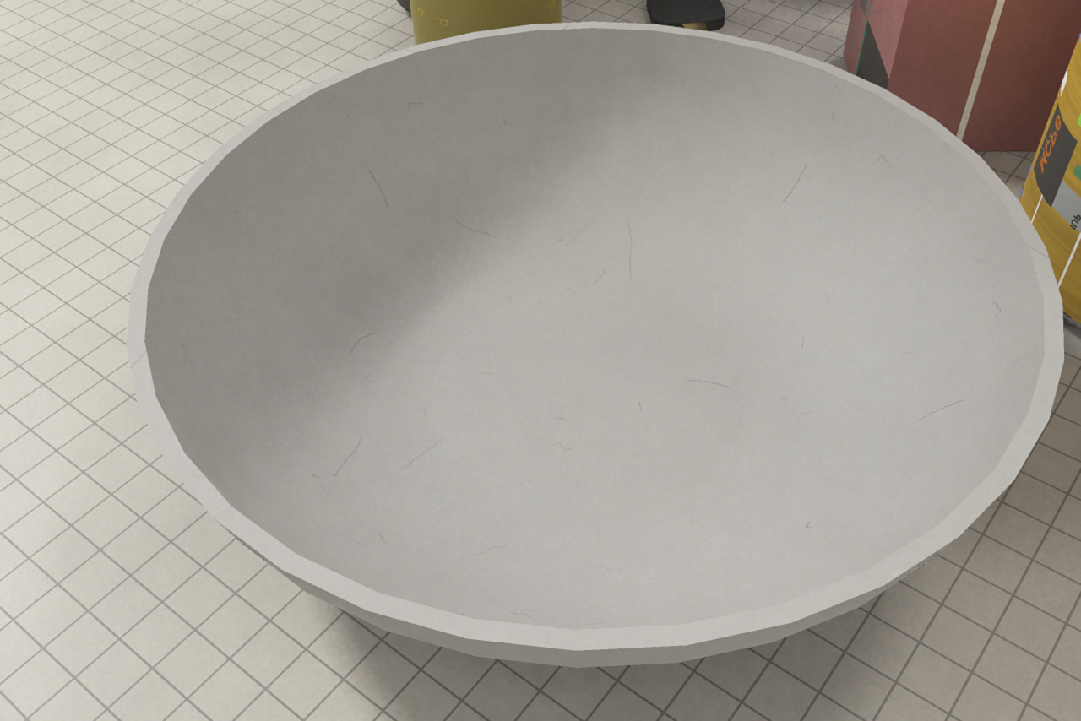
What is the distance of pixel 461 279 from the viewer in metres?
0.246

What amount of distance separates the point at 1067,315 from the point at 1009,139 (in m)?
0.069

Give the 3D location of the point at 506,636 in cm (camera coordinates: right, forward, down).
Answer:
(-0.4, 13.8, 3.6)

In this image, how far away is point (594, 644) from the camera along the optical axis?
13.7cm

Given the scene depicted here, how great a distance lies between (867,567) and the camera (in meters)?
0.162

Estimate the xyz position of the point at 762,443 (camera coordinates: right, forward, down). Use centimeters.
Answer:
(4.4, 21.0, 1.7)

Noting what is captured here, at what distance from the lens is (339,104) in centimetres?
23.6

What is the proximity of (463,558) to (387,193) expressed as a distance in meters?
0.095

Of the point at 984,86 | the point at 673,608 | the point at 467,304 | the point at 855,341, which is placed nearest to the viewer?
the point at 673,608

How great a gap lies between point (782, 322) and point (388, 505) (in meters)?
0.095

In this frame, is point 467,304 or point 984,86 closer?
point 467,304

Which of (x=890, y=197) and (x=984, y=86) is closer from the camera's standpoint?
(x=890, y=197)

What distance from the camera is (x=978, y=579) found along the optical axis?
192 mm

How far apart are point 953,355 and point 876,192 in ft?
0.152

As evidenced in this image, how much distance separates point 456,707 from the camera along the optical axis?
0.178 m

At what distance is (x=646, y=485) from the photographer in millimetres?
204

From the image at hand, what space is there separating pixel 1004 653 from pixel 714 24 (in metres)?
0.218

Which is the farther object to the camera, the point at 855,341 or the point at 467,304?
the point at 467,304

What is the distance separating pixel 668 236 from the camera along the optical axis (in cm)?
25.1

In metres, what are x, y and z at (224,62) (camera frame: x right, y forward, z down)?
(-0.098, 0.328, -0.093)

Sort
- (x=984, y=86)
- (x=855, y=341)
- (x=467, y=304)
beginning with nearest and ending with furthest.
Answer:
(x=855, y=341)
(x=467, y=304)
(x=984, y=86)

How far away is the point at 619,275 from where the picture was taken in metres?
0.247

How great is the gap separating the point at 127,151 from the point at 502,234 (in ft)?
0.389
